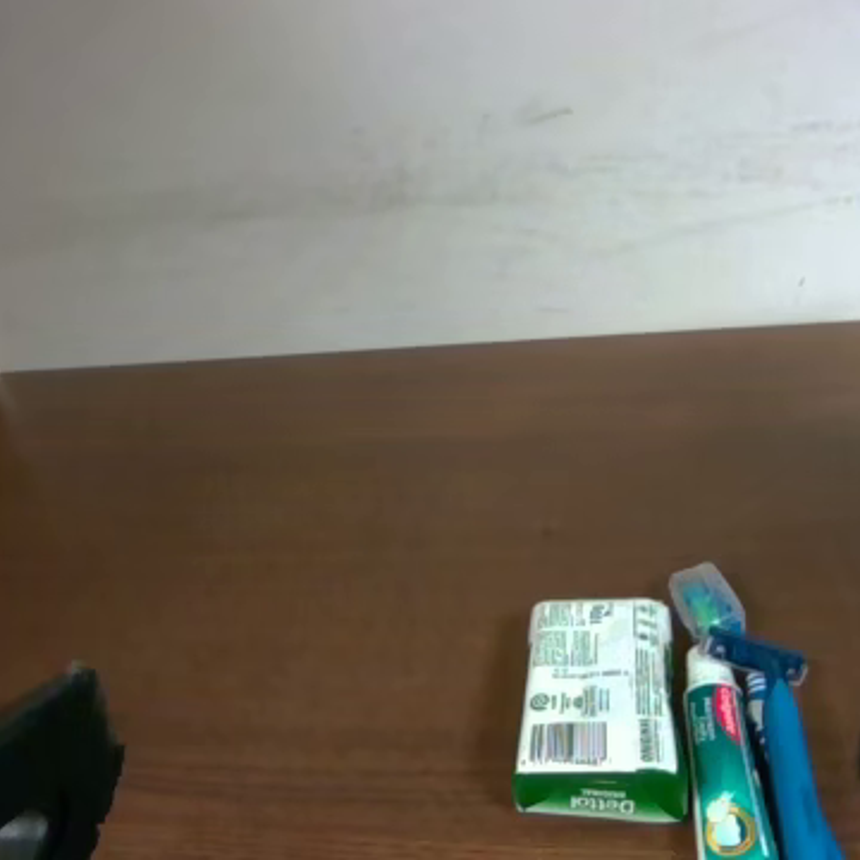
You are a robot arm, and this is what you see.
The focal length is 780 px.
From the camera's view, which side of the toothpaste tube, left or right, is farther from the gripper? -> right
Does the left side of the frame lie nearer to the toothpaste tube than the right side does? -> no
Hit the green-and-white packet located at [598, 713] from its right side, as seen in the image: would it move toward the picture's middle? -> yes
